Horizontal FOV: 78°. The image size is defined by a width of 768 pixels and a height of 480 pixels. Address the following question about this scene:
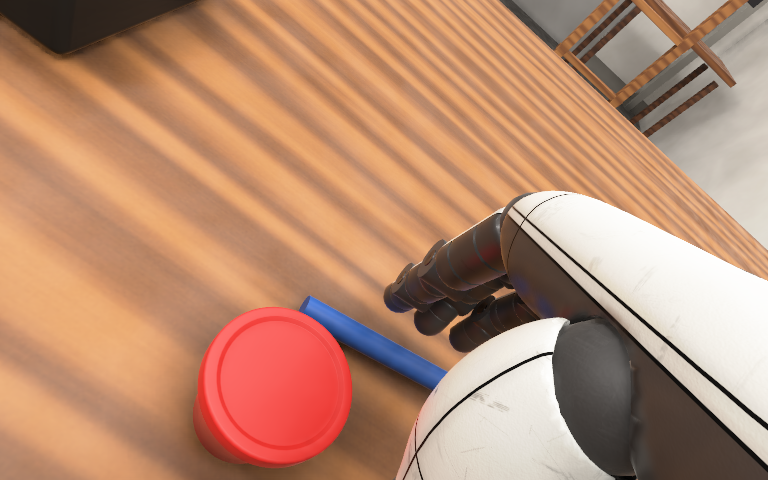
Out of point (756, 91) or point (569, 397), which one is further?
point (756, 91)

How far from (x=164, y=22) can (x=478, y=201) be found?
0.316 metres

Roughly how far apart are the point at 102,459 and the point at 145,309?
0.071 meters

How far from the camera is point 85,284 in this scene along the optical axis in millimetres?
232

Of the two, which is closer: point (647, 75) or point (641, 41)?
point (647, 75)

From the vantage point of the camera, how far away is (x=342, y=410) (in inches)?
8.34

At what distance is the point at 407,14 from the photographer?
63.2 centimetres

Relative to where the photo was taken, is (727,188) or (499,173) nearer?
(499,173)

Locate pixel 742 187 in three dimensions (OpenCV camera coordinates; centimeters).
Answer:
(208.2, -30.5, 274.8)

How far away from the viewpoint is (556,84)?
2.748 ft

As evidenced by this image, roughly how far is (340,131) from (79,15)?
0.652 ft

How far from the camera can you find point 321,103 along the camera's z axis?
1.375 ft

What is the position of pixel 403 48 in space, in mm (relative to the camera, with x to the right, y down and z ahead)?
(24, -231, 570)

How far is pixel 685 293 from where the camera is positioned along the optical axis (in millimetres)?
88

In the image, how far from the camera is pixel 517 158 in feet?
1.920

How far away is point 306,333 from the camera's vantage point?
22.5cm

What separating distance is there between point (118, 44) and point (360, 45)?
25.8 centimetres

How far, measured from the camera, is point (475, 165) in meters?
0.516

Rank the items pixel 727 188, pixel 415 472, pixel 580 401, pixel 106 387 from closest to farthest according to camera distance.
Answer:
pixel 580 401
pixel 415 472
pixel 106 387
pixel 727 188

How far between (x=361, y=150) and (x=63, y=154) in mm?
222

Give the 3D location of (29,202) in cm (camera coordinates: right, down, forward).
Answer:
(-17.8, -1.9, 23.8)

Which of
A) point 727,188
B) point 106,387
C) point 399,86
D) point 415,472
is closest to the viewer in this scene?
point 415,472

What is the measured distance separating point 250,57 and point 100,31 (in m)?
0.118
